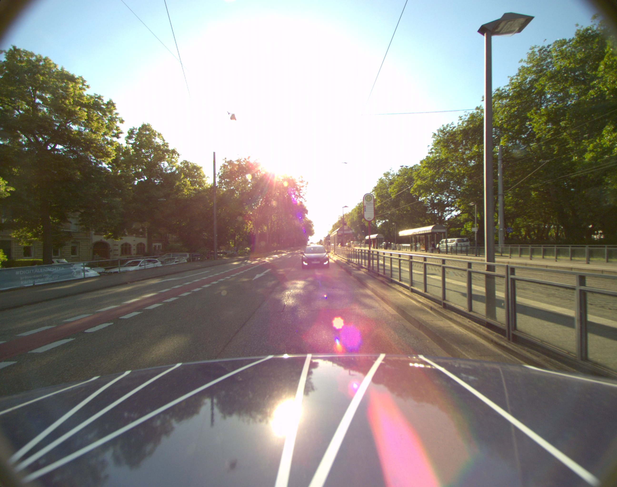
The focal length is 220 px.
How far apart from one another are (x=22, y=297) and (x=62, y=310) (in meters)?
3.21

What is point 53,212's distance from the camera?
1925cm

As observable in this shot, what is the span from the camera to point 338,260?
18.6 meters

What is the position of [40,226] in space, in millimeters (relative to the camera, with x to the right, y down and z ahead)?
(-22685, -1679, 18249)

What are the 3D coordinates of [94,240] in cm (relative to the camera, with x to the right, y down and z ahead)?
(-3346, -84, 3371)

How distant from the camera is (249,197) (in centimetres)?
3005

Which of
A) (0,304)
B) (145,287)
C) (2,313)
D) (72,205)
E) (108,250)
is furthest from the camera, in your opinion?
(108,250)

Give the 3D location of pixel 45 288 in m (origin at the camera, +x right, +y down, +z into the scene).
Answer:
(-11.24, 1.80, 9.21)

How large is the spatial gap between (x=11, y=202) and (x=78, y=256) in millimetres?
24878

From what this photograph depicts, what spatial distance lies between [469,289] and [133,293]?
10.9 m

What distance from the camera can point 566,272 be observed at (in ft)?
31.6

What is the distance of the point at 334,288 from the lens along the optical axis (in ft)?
26.7

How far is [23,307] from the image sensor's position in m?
6.61

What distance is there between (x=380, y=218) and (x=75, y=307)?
73326mm

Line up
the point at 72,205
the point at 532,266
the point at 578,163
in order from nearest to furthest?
the point at 532,266 → the point at 72,205 → the point at 578,163

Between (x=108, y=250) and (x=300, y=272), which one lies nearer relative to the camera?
(x=300, y=272)

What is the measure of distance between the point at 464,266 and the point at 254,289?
13906mm

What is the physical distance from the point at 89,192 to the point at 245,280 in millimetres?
15788

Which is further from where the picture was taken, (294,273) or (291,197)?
(291,197)

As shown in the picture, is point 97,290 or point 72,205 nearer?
point 97,290

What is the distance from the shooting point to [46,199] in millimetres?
15718

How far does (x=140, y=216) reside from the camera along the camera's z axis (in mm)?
24758

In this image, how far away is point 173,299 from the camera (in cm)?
711
